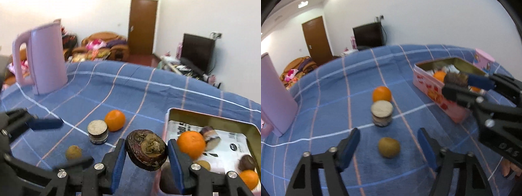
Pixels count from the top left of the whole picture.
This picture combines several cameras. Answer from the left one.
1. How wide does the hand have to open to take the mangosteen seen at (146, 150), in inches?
1.6 inches wide.
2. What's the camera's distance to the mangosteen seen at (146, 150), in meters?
0.102 meters or so.
